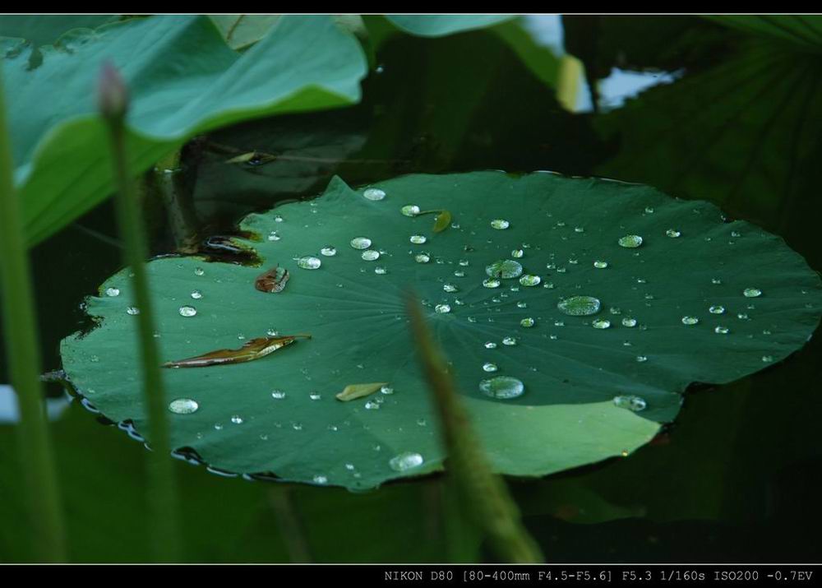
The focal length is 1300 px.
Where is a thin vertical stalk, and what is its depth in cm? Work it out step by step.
Pixel: (144, 327)
Edge pixels: (107, 64), (173, 557)
Size in pixels = √((173 − 107)² + (557 − 64)²) = 497 px
True size ≈ 25.0 cm
Depth = focal length × true size / size in pixels = 1300 × 25.0 / 497 = 65.4 cm
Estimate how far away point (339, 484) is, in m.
0.970
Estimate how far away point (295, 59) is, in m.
0.966
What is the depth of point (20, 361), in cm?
64.2
